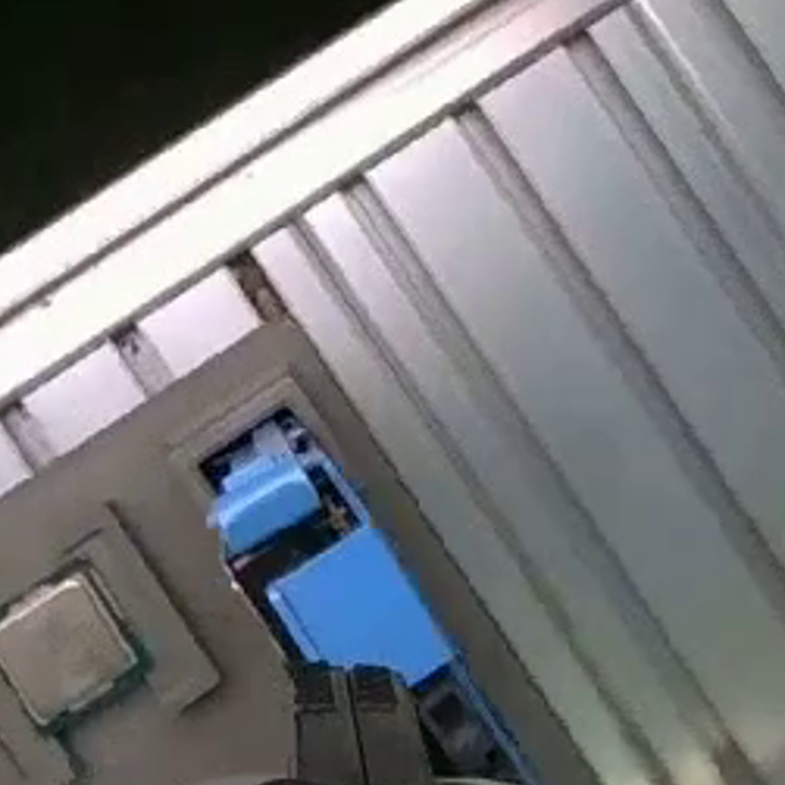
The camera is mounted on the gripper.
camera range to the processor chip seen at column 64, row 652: 33.5 cm
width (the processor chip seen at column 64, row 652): 3.3 cm
